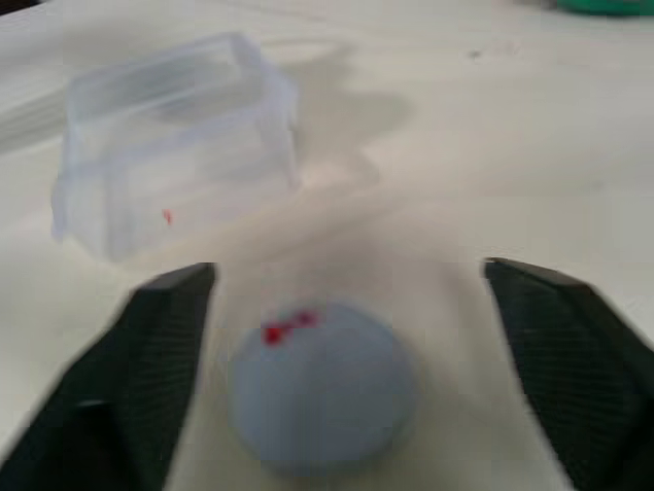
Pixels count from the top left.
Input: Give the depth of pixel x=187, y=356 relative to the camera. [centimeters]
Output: 7.8 cm
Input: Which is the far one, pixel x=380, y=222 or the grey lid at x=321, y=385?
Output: pixel x=380, y=222
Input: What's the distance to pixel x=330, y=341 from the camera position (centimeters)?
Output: 10.3 cm
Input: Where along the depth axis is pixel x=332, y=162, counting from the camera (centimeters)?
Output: 18.3 cm
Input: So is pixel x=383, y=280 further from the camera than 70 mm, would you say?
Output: yep
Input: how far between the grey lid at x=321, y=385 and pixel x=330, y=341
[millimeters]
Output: 12 mm
